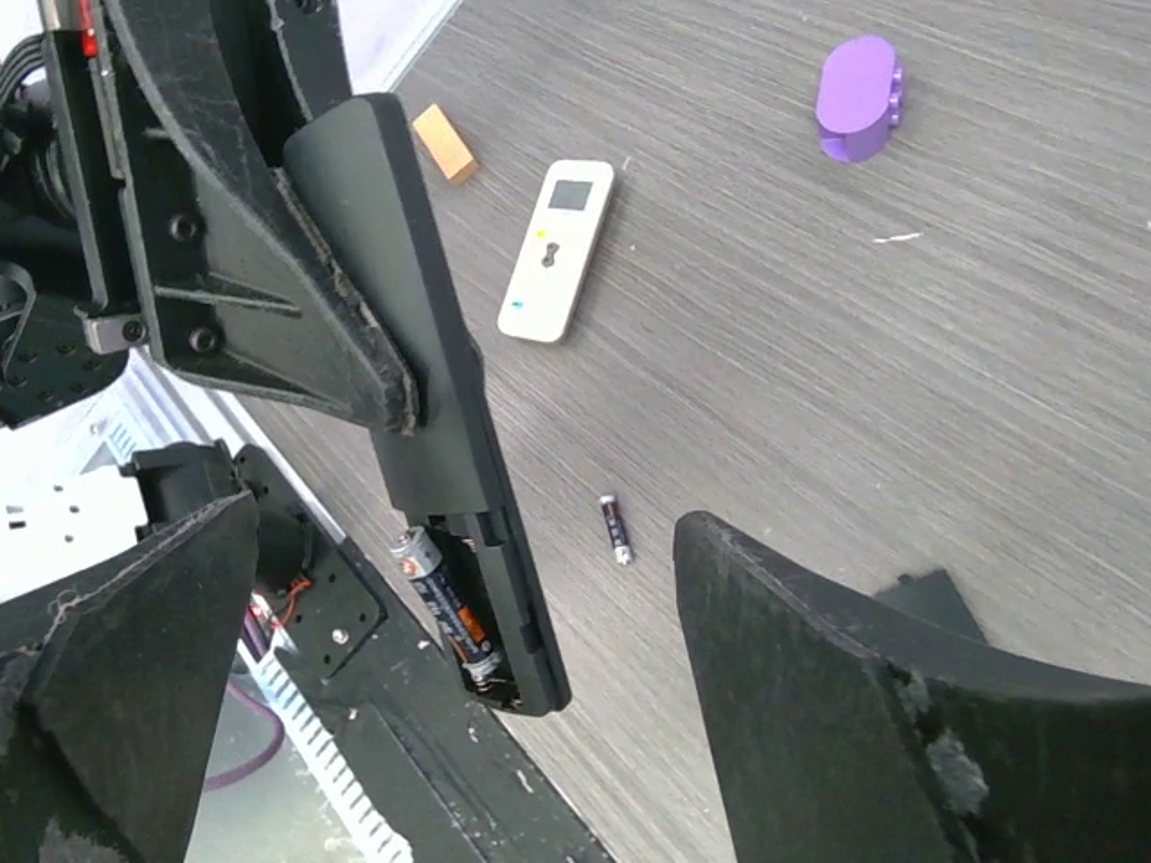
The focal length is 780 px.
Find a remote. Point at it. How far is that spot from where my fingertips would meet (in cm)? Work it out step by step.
Where the fingertips would meet: pixel (461, 522), depth ≈ 14.9 cm
Remote: pixel (560, 238), depth ≈ 53.0 cm
Forward = object depth - fingertip depth = 53.0 - 14.9 = 38.1 cm
Right of the fingertips ≈ 5.9 cm
Down from the fingertips ≈ -15.0 cm
Total distance = sqrt(forward^2 + right^2 + down^2) = sqrt(38.1^2 + 5.9^2 + (-15.0)^2) = 41.4 cm
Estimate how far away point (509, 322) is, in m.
0.533
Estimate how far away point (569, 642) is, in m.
0.476
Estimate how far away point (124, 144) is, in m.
0.185
